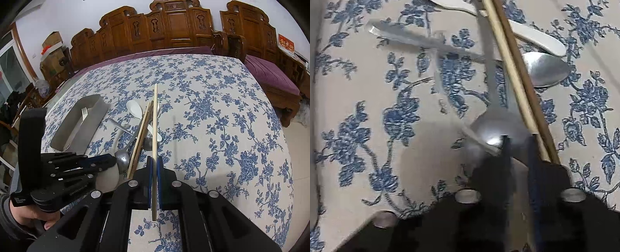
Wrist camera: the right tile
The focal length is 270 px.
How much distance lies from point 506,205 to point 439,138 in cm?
9.1

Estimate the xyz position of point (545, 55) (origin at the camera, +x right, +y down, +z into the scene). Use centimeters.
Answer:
(5.8, -5.1, 18.6)

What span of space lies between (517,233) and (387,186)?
81 millimetres

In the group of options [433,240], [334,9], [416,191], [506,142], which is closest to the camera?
[433,240]

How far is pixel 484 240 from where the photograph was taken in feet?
0.24

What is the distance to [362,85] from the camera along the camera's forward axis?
18.2cm

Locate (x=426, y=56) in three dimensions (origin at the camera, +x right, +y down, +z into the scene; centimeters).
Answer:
(-2.9, -4.9, 19.1)

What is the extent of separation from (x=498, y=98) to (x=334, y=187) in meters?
0.12

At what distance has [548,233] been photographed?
0.238 feet

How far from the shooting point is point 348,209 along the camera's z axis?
15.3 centimetres

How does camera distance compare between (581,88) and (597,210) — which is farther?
(581,88)

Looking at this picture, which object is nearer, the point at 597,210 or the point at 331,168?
the point at 597,210

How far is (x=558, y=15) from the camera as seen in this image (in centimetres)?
20.7

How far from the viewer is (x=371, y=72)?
186mm

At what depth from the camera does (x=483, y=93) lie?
0.18 metres

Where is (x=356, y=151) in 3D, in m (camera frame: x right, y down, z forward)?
(-0.071, 0.019, 0.166)

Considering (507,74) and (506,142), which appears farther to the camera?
(507,74)

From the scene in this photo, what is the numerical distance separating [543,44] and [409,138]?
116 millimetres

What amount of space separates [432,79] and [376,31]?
0.07 m

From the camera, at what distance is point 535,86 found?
18.1cm

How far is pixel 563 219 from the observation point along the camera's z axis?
0.08 m

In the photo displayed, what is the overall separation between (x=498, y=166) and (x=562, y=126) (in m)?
0.09

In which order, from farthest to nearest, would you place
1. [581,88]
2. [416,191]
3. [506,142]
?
[581,88]
[416,191]
[506,142]
